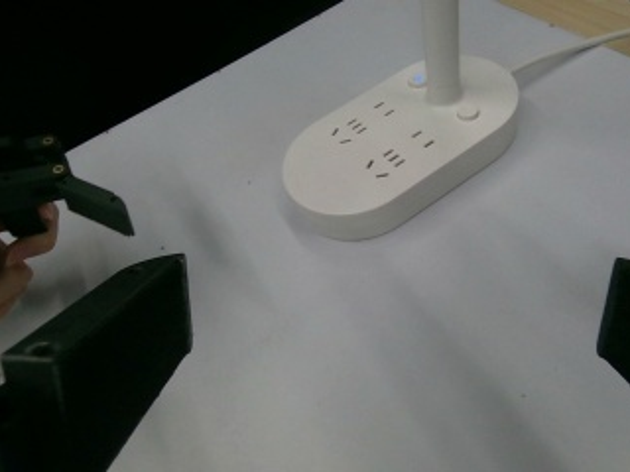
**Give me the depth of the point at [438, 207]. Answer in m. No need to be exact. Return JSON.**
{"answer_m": 0.28}

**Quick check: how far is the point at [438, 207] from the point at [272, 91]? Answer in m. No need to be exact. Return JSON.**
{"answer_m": 0.21}

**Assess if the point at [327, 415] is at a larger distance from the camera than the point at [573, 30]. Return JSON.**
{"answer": false}

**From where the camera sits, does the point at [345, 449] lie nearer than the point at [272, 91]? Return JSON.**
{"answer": true}

